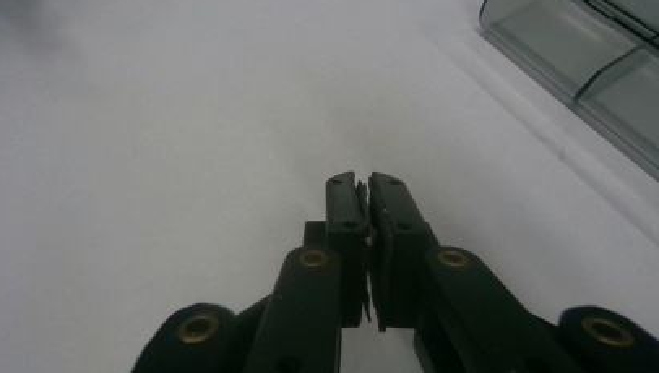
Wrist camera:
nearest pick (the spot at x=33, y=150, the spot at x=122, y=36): spot at x=33, y=150
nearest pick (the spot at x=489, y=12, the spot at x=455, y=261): spot at x=455, y=261
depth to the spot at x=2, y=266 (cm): 13.8
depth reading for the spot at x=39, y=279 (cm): 13.6
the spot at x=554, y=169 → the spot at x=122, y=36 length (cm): 22.7
